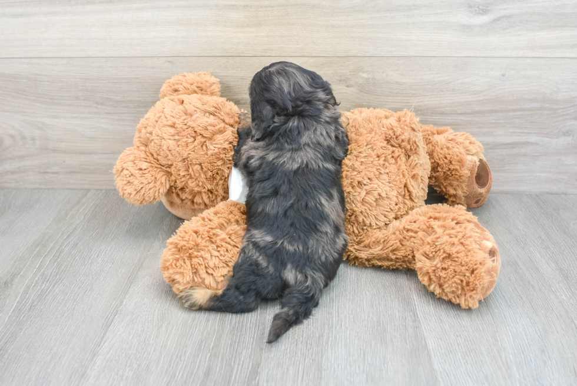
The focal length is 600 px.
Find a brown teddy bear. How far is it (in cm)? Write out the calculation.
Pixel: (367, 181)
Endpoints: (120, 158), (488, 231)
Span in pixels = sqrt((488 - 120)**2 + (231 - 158)**2) = 375 px
Real span ~ 39.6 cm
Depth = focal length * real span / span in pixels = 600 * 39.6 / 375 = 63.4 cm
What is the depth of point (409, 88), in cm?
72.0
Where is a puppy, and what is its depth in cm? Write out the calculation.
Pixel: (285, 198)
Endpoints: (269, 342), (304, 69)
Span in pixels = sqrt((304 - 269)**2 + (342 - 69)**2) = 275 px
Real span ~ 26.9 cm
Depth = focal length * real span / span in pixels = 600 * 26.9 / 275 = 58.7 cm
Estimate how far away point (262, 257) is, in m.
0.573
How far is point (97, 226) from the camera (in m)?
0.733
